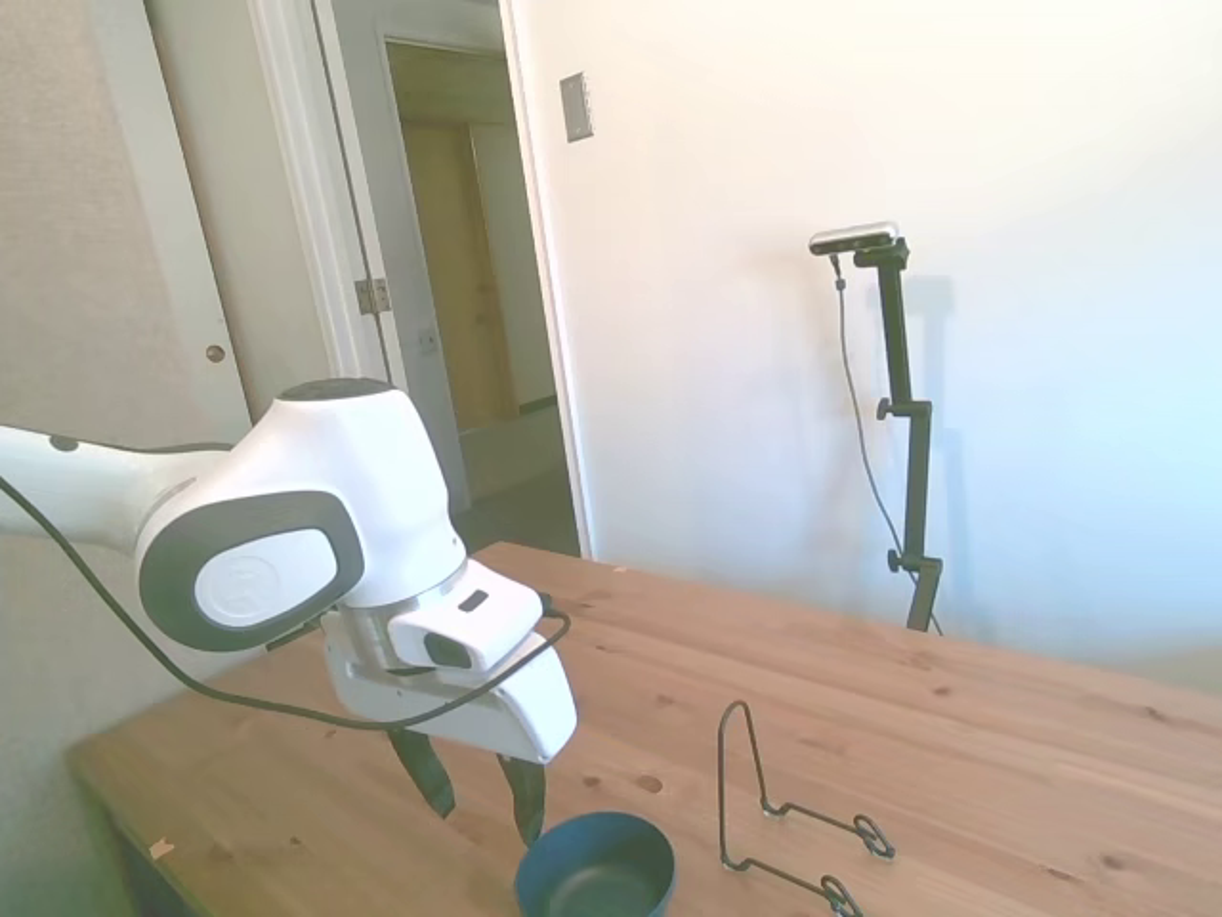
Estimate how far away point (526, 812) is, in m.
0.52
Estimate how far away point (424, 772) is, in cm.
56.5
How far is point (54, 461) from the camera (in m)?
0.44
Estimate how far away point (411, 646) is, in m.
0.46
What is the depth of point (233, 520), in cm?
38.9
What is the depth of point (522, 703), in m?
0.45
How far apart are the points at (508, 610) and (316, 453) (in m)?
0.15
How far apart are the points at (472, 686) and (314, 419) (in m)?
0.20
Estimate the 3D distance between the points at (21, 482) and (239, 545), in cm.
15.4
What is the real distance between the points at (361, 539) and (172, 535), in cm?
9.4
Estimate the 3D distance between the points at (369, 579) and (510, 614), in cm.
8.7
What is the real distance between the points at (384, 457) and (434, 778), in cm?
28.1
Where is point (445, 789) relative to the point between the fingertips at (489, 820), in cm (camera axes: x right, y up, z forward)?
-3.7, 1.6, 1.7
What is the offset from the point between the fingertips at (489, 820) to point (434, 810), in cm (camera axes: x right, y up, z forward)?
-4.5, 0.2, 1.2
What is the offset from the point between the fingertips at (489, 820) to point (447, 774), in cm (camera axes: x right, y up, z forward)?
-3.6, 2.7, 1.9
